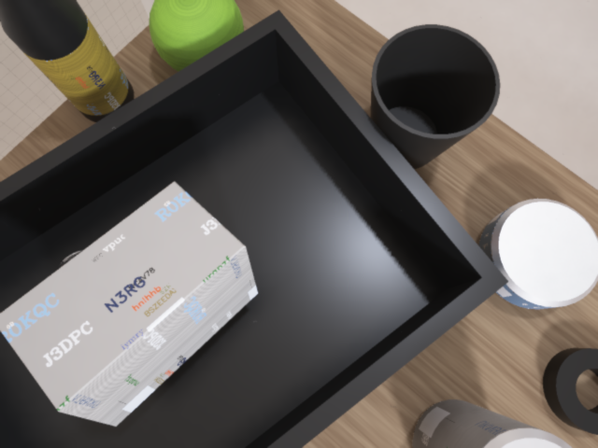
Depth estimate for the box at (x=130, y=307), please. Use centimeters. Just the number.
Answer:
24.3
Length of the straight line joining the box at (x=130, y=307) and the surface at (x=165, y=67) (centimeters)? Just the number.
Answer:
26.3
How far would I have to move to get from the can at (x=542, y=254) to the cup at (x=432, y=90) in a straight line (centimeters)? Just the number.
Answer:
15.8
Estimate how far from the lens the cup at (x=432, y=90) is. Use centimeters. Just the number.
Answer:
38.0
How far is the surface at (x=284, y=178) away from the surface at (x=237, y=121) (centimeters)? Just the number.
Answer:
6.8
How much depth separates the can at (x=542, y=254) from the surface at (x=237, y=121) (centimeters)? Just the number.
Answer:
6.0
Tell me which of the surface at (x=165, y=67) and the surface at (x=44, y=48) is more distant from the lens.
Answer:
surface at (x=165, y=67)
